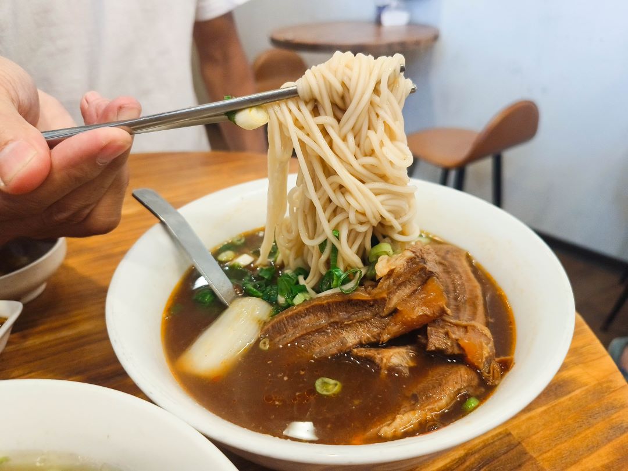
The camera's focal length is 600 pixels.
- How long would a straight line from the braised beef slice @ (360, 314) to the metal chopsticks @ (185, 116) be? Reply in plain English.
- Somewhere around 11.3 centimeters.
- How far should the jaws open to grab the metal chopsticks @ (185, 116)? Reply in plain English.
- About 0.6 centimeters across.
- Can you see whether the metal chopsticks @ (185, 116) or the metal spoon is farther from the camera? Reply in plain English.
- The metal spoon is farther.
